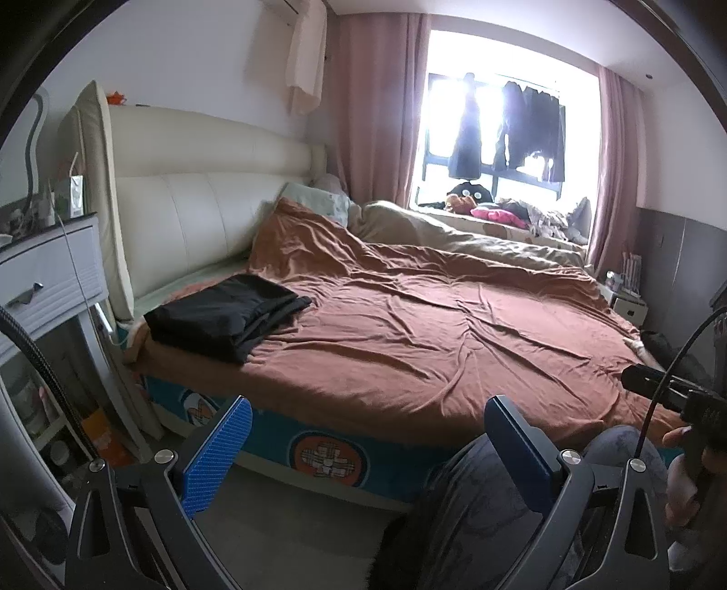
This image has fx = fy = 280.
I'd like the distance from the camera to the bed @ <454, 345>. Report lengths in centimetres. Digits only.
Answer: 60.6
From where the camera stands, is pixel <526, 390> or pixel <231, 125> closer?
Answer: pixel <526, 390>
How much further away from here is pixel <435, 180> than pixel <308, 458>? Report lengths in centimetres. Digits only.
Answer: 182.6
Tell me the distance from the viewpoint to pixel <247, 225>. Report lengths in centimetres. Digits only.
Answer: 108.8
what is distance between the bed @ <454, 345> and pixel <308, 458>
Report lengths in centimetres. Digits only.
Answer: 39.5
What is the distance between the camera and pixel <515, 285>? Report lengths in centimetres. Digits only.
Answer: 111.9
For this image, determine the depth of pixel <238, 476>. Report lengths in centimetres. Digits only.
Answer: 63.3
